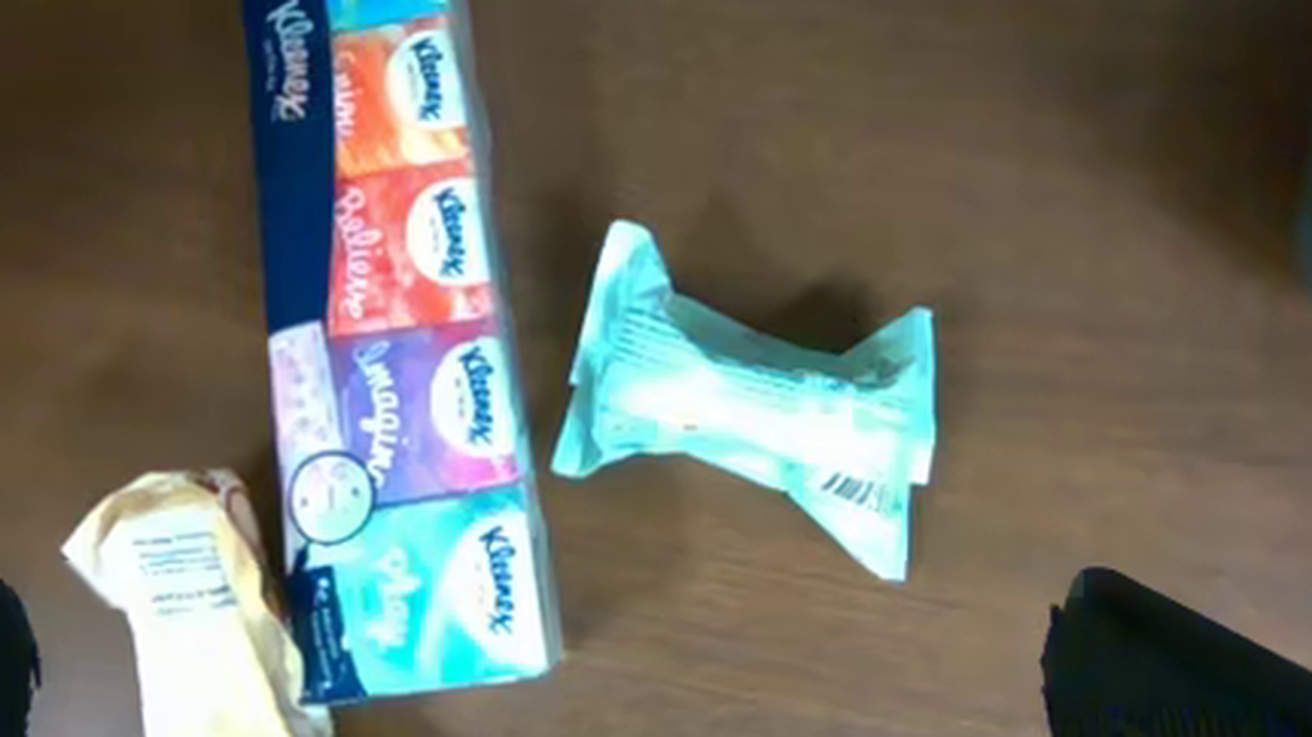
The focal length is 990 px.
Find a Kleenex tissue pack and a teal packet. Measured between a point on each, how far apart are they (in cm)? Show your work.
Kleenex tissue pack: at (391, 281), depth ≈ 31.2 cm
Teal packet: at (765, 394), depth ≈ 29.3 cm
Offset in the image plane ≈ 11.9 cm
Depth offset = 31.2 − 29.3 = 1.9 cm
Total distance = √(offset in the image plane² + depth offset²) = √(11.9² + 1.9²) = 12.1 cm
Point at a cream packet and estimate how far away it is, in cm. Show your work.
Pixel: (202, 644)
Opposite edges: (141, 706), (291, 639)
Size in the image = √((291 − 141)² + (706 − 639)²) = 164 px
Real size ≈ 4.5 cm
Depth = focal length × real size ÷ size in the image = 990 × 4.5 ÷ 164 = 27.2 cm
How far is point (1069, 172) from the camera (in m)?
0.35
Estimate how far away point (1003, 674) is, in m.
0.31
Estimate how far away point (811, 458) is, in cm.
29.4
